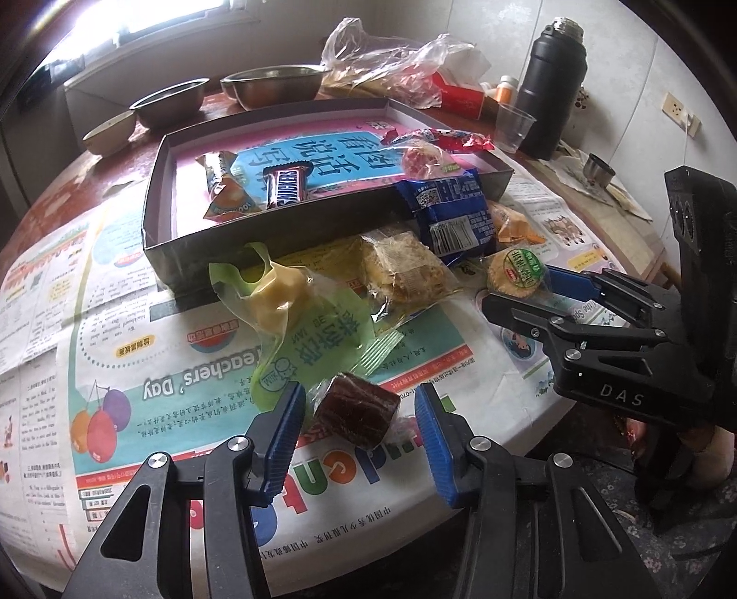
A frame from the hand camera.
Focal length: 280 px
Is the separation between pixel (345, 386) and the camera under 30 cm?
yes
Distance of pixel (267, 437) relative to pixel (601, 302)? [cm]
20.8 cm
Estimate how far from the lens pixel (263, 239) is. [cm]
15.1 cm
